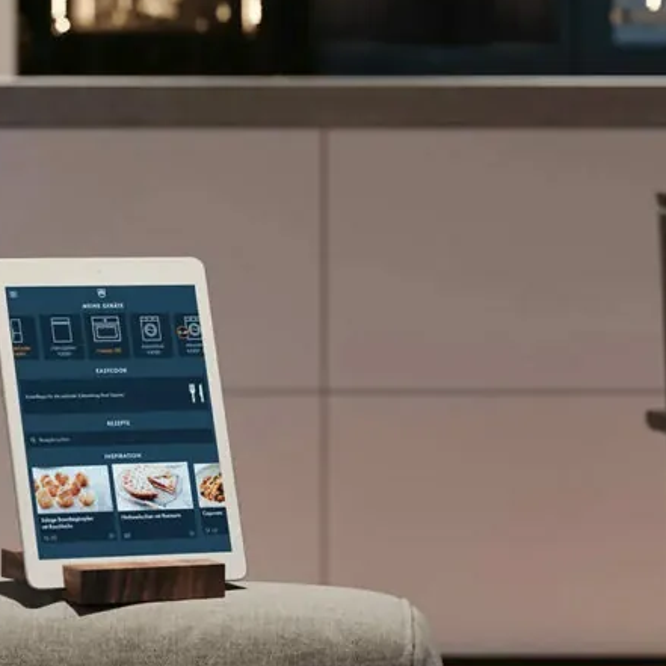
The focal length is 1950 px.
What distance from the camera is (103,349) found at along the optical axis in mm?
1353

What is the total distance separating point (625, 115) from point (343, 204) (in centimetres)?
47

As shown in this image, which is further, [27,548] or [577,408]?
[577,408]

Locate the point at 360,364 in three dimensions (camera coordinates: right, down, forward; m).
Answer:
(0.04, 0.05, 3.14)

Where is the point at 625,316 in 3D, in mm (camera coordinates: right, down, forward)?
(474, -27, 3187)

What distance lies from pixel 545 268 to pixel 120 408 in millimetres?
1901

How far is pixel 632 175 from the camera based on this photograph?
316cm

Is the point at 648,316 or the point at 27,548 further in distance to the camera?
the point at 648,316

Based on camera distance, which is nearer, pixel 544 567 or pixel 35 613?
pixel 35 613

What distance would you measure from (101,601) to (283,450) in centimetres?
192

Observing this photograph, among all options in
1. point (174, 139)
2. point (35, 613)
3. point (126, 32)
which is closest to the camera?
point (35, 613)

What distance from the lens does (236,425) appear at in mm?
3105

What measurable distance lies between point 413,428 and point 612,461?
13.1 inches

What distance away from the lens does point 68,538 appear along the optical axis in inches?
51.0

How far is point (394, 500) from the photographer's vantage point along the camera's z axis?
3.16m

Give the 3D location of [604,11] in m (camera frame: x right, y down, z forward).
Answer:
(0.71, -0.84, 5.11)

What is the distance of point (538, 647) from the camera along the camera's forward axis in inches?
126

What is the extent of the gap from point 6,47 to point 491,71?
4.16 feet

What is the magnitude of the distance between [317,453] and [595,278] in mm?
531

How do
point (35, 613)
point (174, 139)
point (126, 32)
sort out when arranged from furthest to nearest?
1. point (126, 32)
2. point (174, 139)
3. point (35, 613)

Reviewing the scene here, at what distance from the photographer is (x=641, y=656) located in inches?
127

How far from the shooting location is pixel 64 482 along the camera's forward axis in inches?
52.0

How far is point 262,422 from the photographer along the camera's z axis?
3121mm
